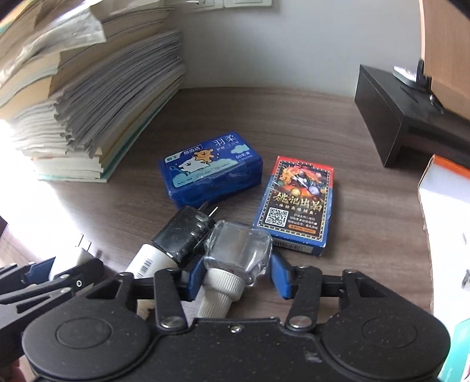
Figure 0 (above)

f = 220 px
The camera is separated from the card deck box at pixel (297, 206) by 176 mm.
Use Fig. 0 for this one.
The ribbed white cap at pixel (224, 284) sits 119 mm from the camera.
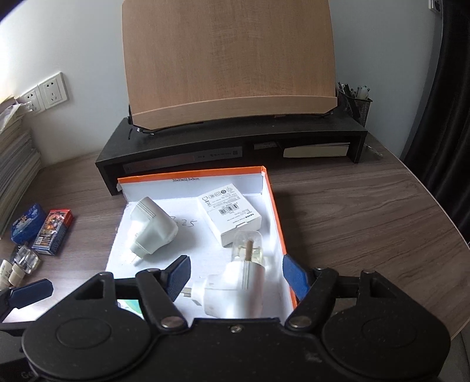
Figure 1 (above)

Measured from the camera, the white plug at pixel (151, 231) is 245 mm away.
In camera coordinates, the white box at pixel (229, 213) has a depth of 279 mm.
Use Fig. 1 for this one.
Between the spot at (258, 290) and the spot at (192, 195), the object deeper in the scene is the spot at (192, 195).
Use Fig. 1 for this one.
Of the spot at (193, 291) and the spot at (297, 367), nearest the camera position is the spot at (297, 367).
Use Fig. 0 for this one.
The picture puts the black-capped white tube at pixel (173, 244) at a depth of 159 mm.
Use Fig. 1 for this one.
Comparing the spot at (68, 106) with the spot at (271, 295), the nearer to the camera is the spot at (271, 295).
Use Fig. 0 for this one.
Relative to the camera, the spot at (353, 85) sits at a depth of 331 mm.
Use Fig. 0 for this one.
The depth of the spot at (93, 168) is 234 mm.
